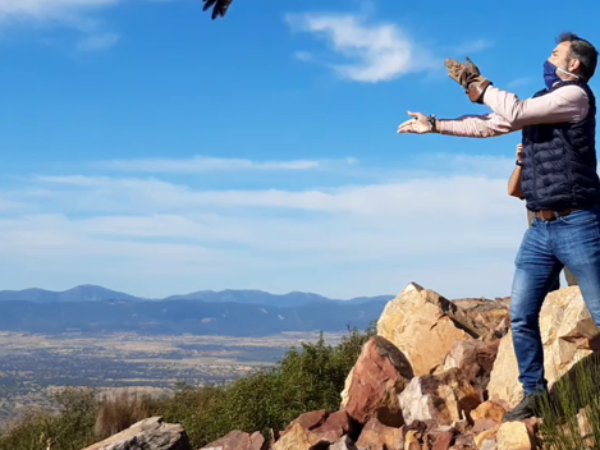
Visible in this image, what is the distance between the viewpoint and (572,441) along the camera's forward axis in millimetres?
4633

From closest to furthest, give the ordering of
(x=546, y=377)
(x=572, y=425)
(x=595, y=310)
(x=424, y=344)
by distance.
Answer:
(x=572, y=425)
(x=595, y=310)
(x=546, y=377)
(x=424, y=344)

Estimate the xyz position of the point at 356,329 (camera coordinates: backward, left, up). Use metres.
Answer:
(-11.71, -0.63, -1.13)

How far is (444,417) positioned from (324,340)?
3.78m

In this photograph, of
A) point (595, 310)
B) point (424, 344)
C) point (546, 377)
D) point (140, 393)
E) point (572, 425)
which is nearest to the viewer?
point (572, 425)

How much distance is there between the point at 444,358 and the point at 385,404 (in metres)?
1.14

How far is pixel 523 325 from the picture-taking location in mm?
6150

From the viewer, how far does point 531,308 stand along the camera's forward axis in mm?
6098

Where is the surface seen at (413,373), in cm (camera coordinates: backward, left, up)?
(-844, -91, -118)

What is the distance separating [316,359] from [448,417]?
131 inches

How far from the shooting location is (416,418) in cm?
718

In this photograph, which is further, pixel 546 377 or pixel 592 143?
pixel 546 377

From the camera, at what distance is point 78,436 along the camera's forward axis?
13.0m

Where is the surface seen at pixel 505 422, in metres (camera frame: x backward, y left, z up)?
(-6.07, -1.18, -1.13)

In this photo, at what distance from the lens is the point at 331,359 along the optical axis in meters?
10.3

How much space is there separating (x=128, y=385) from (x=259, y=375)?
18.2 ft

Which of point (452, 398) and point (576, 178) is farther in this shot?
point (452, 398)

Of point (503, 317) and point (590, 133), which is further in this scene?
point (503, 317)

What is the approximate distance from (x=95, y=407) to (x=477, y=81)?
934cm

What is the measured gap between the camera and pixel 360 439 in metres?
7.11

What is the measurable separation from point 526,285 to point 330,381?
416cm

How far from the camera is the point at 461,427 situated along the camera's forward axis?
6.79 meters

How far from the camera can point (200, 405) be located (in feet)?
38.5
